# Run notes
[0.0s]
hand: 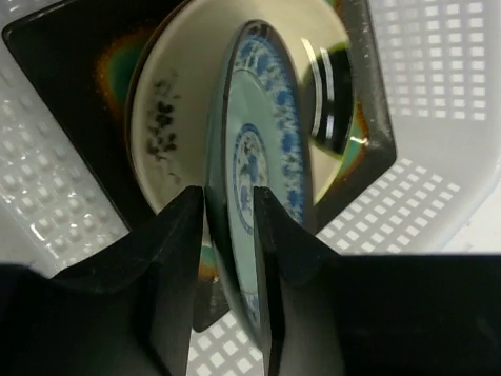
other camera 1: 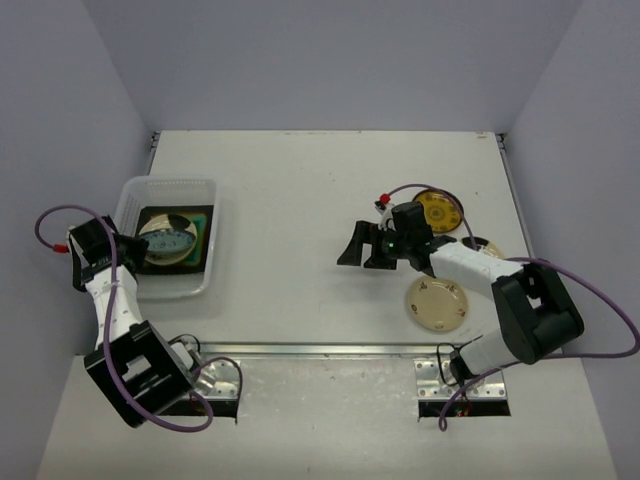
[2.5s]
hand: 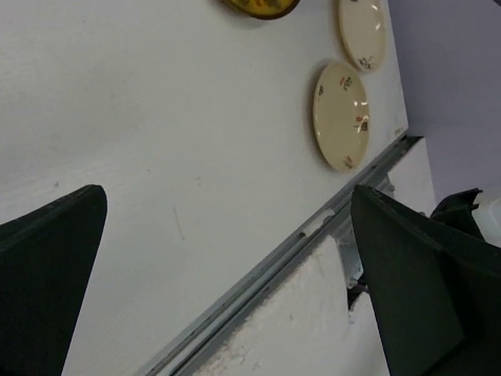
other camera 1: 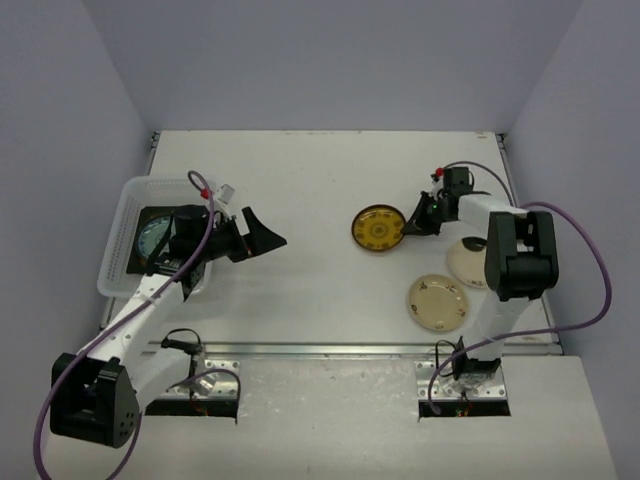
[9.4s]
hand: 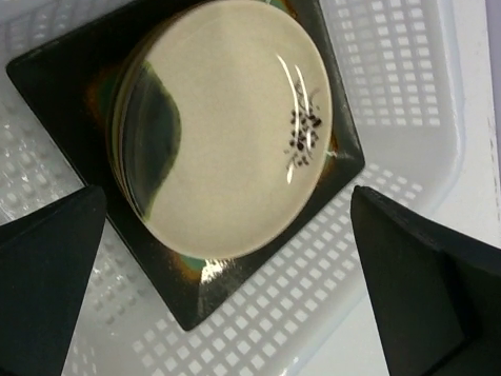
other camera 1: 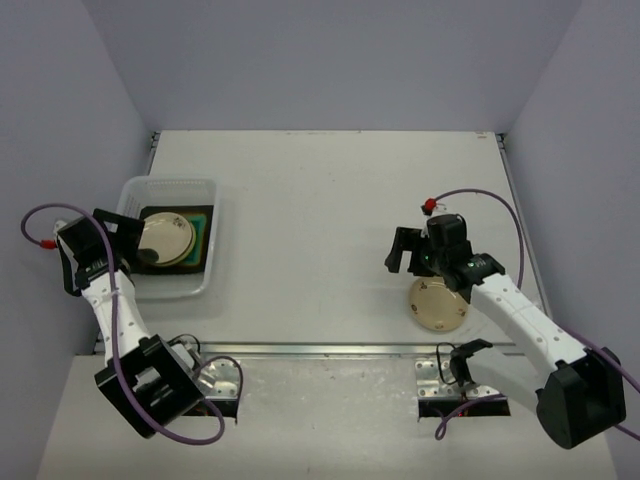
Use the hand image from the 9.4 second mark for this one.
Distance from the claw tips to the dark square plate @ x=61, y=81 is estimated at 11 centimeters.
